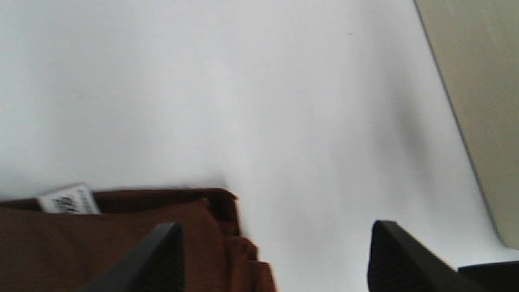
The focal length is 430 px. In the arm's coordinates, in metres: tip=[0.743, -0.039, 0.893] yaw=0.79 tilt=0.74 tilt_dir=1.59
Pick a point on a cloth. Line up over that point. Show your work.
Cloth: at (53, 253)
Spot straight below the gripper: (132, 224)
Error right in the picture ≈ -0.039 m
Error up in the picture ≈ -0.012 m
Picture right, in the arm's axes = (cos(yaw), sin(yaw)) = (cos(0.79), sin(0.79)) = (0.704, 0.710)
Picture up, in the arm's axes = (-sin(yaw), cos(yaw)) = (-0.710, 0.704)
Move = error right × picture right + error up × picture up = -0.039 × (0.704, 0.710) + (-0.012) × (-0.710, 0.704) = (-0.019, -0.036) m
Goal = tip + move = (0.743, -0.039) + (-0.019, -0.036) = (0.724, -0.075) m
Distance to move = √((-0.019)² + (-0.036)²) = 0.041 m
Lined up before the move (within 0.02 m)? 0.041 ≥ 0.02, so no
